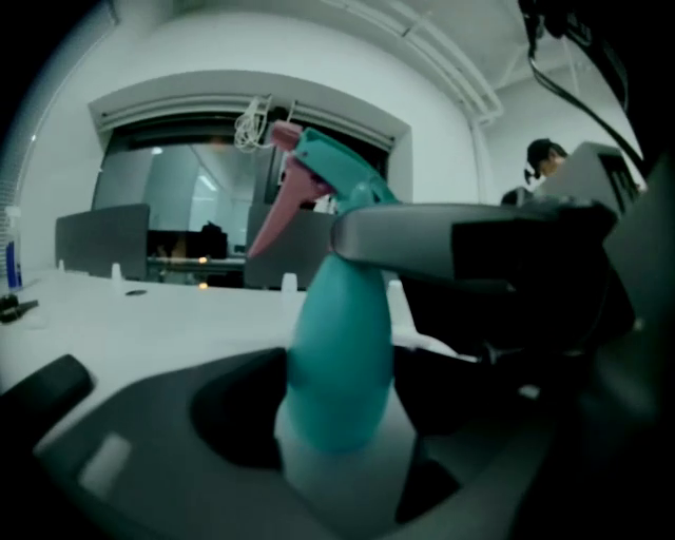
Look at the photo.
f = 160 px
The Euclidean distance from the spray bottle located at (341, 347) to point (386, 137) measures 129.3 centimetres.
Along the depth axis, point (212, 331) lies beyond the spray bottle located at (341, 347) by 10.2 centimetres.
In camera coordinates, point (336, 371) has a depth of 7.4 centimetres.
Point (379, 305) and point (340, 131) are 112.9 centimetres apart.
